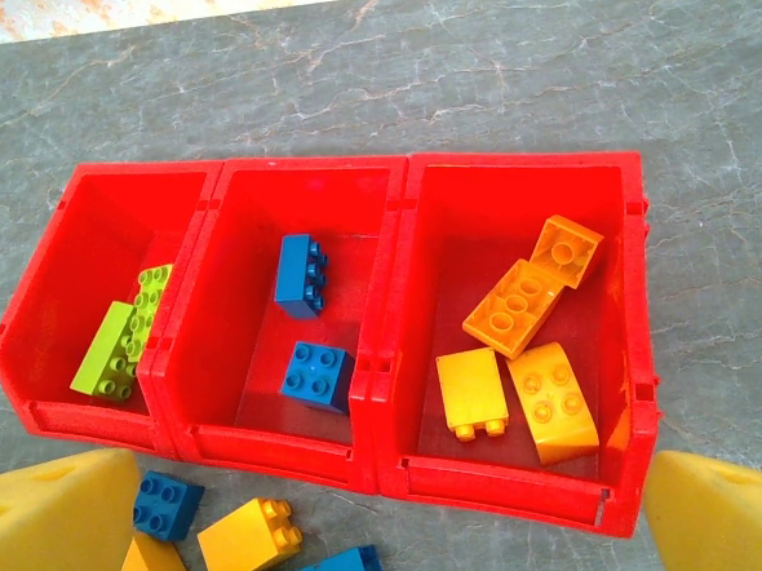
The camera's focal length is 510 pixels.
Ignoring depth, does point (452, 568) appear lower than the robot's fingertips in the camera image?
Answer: yes
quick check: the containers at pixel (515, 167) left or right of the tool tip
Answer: right
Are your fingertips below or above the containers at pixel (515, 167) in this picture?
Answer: below
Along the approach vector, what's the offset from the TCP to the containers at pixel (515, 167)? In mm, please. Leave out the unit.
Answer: 199
